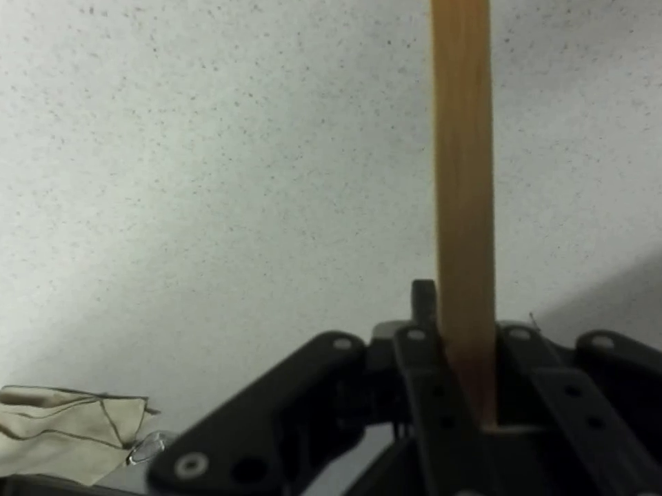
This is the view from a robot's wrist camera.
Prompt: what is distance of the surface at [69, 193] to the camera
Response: 32.9 centimeters

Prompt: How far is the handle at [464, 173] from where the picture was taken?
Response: 11.4 centimeters

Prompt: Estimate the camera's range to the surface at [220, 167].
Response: 32.3 centimeters

